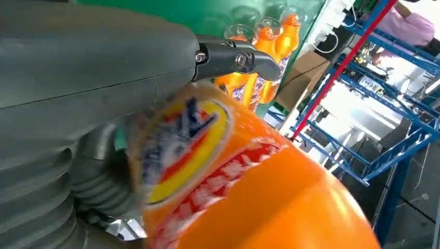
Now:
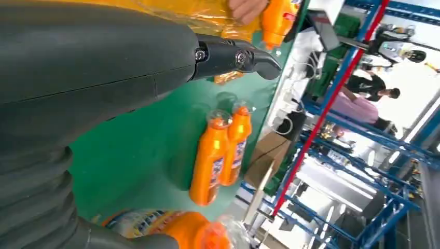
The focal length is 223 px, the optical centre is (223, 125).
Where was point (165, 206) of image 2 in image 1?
hidden
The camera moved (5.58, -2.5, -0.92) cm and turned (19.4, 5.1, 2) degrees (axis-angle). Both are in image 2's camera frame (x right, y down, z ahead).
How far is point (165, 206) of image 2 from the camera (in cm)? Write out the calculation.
In image 1: hidden, so can't triangulate
Estimated depth ≈ 57.7 cm
